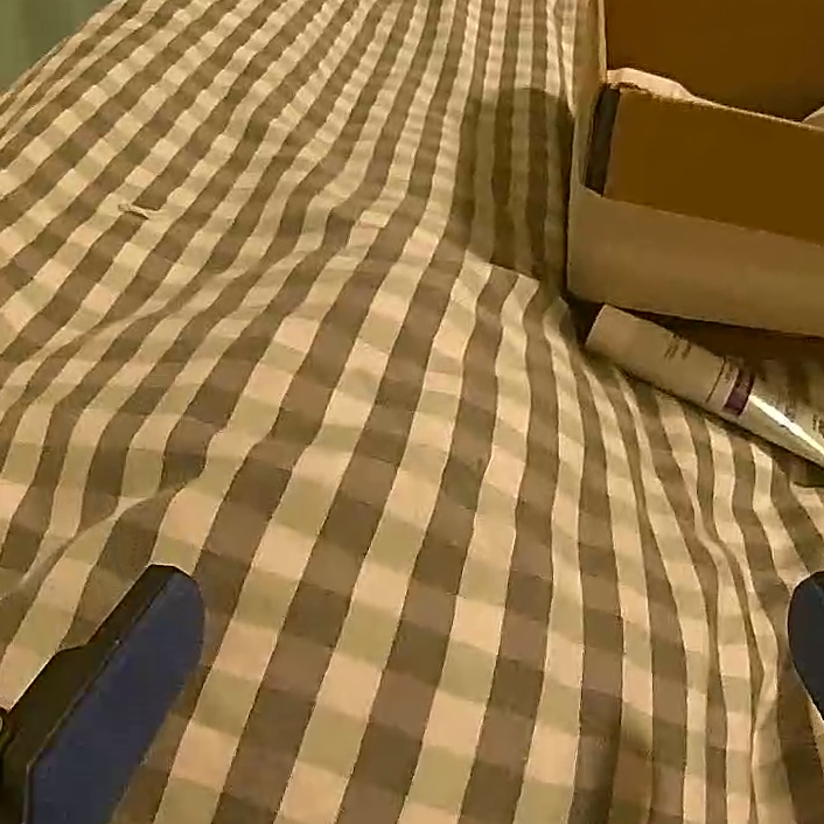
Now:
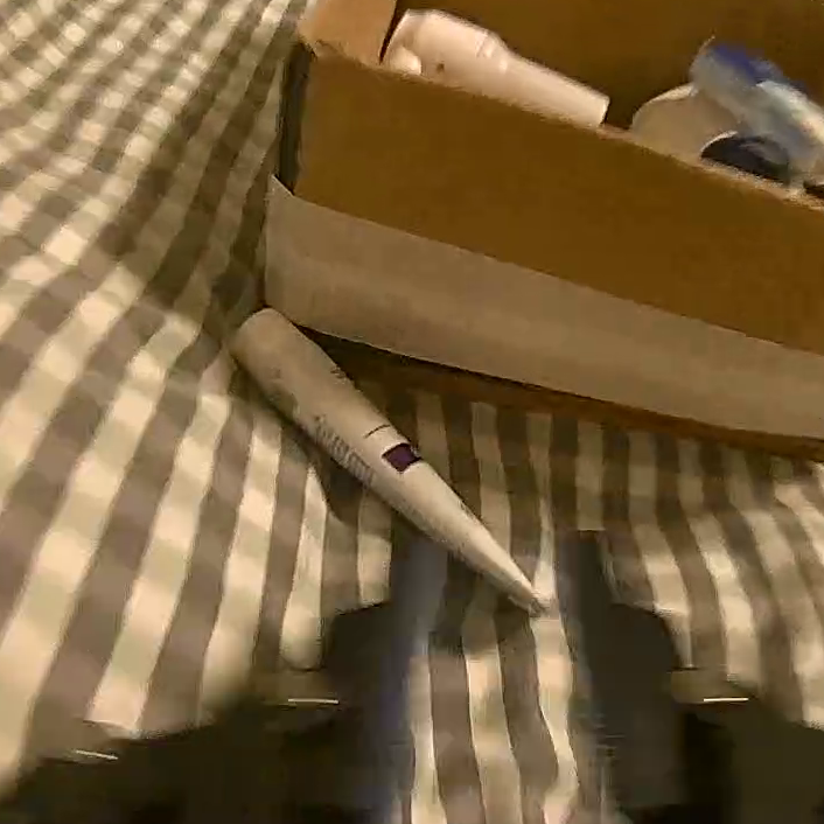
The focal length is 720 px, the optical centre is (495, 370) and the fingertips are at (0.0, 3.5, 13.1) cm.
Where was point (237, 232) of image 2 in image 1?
[530, 245]
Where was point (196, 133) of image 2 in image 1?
[475, 174]
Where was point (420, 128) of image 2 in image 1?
[685, 136]
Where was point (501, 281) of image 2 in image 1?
[744, 246]
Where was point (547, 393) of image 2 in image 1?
[779, 337]
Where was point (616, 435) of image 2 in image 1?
out of view
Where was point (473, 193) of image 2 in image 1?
[720, 181]
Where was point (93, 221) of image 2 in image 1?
[435, 226]
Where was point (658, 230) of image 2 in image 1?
out of view
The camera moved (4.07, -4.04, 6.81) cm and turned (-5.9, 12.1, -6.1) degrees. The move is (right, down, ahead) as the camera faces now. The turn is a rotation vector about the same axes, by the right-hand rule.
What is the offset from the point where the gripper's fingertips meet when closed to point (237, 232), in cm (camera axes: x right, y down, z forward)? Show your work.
Match in image 1: (530, 245)
Lens distortion: too large to triangulate
Depth ≈ 21.0 cm
Right of the camera ≈ -8.0 cm
Down from the camera ≈ -4.3 cm
From the fingertips = (right, down, depth) - fingertips = (-8.0, -4.3, 21.0) - (0.0, 3.5, 13.1) = (-8.0, -7.8, 7.9) cm
Would closing now pinch that exact spot? no
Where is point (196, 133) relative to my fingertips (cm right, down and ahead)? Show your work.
Match in image 1: (475, 174)
Lens distortion: too large to triangulate
Depth ≈ 22.3 cm
Right of the camera ≈ -10.3 cm
Down from the camera ≈ -8.2 cm
From the fingertips = (right, down, depth) - fingertips = (-10.3, -8.2, 22.3) - (0.0, 3.5, 13.1) = (-10.3, -11.7, 9.2) cm
Would closing now pinch that exact spot? no
